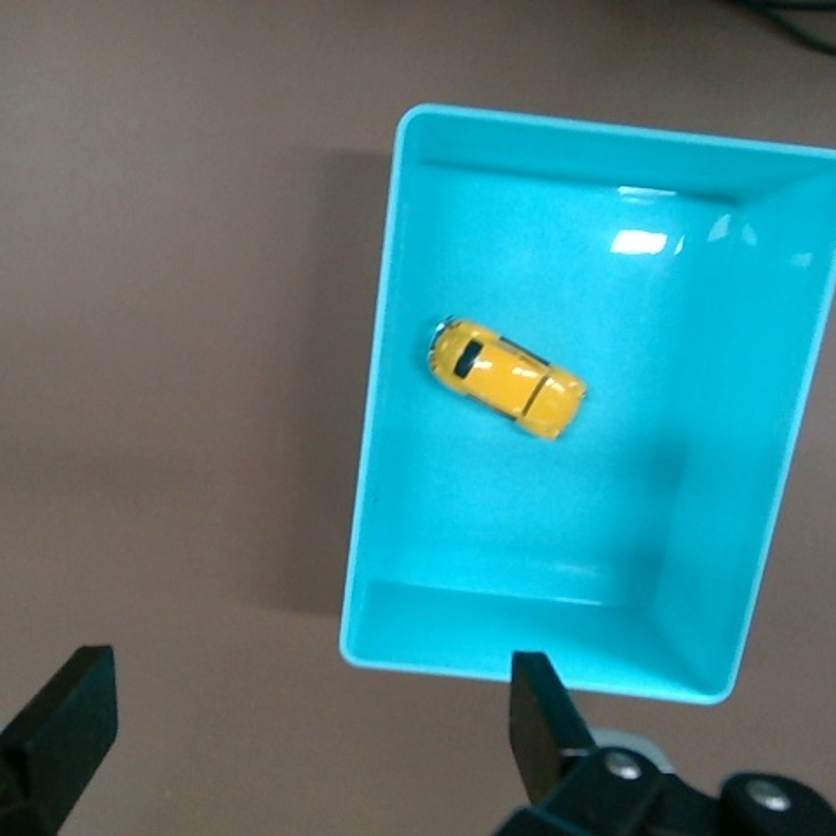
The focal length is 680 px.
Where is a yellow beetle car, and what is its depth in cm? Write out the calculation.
Location: (504, 378)
Opposite edges: (434, 341), (574, 415)
Span in pixels = √((574 - 434)² + (415 - 341)²) = 158 px
Actual span ≈ 10.5 cm
Depth = focal length × actual span / span in pixels = 680 × 10.5 / 158 = 45.2 cm
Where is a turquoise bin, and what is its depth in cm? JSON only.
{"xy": [533, 633], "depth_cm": 45.7}
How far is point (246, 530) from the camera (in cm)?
50.0
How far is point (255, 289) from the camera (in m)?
0.466
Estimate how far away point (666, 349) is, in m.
0.463
